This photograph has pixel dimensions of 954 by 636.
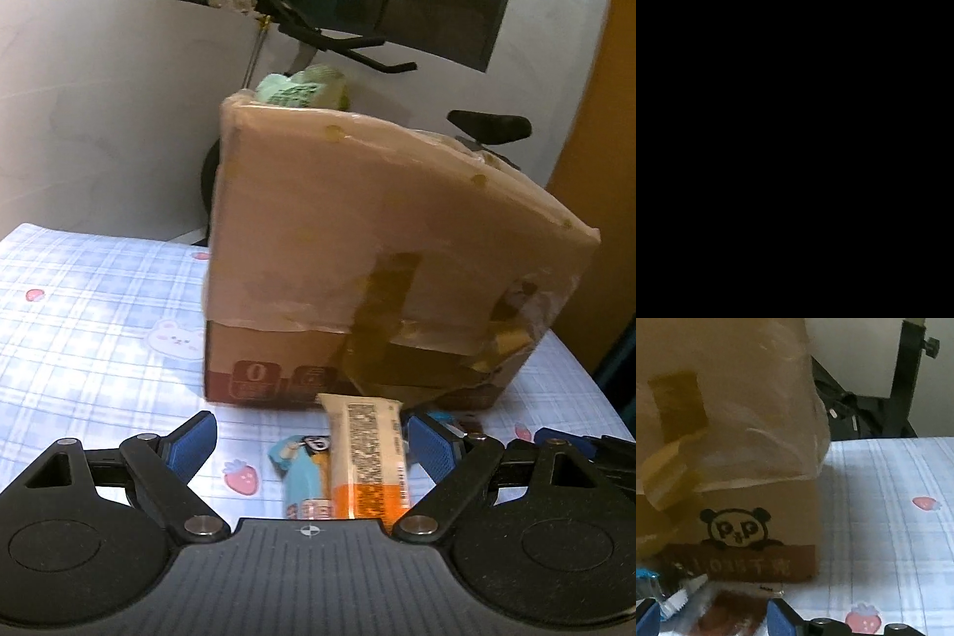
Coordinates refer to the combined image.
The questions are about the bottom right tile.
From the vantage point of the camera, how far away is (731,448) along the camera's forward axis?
19.8 cm

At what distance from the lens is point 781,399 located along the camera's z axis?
0.605ft

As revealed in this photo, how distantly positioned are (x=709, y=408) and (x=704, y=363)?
1.01 inches

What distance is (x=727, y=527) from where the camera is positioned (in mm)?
228

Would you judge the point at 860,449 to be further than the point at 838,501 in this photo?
Yes

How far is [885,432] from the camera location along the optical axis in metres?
1.049

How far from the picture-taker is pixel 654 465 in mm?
176

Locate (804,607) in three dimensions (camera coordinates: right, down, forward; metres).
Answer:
(0.009, 0.089, 0.229)

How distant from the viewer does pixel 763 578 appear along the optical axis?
0.818ft

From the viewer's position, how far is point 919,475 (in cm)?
38.7

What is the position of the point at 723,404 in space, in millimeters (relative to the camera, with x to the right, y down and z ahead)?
(-37, -40, 186)

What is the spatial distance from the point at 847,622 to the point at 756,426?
5.43 inches

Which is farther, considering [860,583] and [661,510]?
[860,583]

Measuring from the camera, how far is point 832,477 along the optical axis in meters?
0.394

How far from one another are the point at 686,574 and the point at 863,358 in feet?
3.947

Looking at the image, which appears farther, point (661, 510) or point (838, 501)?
point (838, 501)

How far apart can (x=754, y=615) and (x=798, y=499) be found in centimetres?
8.5
